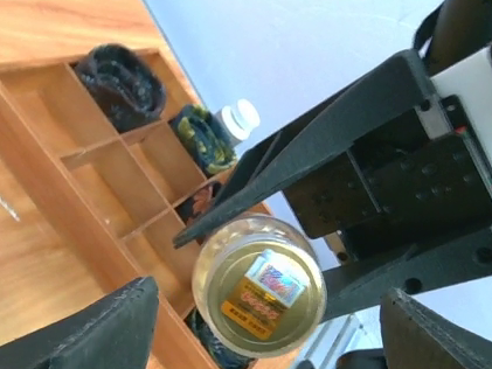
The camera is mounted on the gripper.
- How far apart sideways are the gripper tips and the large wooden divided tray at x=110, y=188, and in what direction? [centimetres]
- left 16.5 cm
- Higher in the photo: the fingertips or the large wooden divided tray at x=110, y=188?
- the large wooden divided tray at x=110, y=188
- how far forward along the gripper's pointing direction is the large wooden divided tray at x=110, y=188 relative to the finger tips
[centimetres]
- about 25.0 cm
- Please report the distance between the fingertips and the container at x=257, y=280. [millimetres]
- about 9 mm
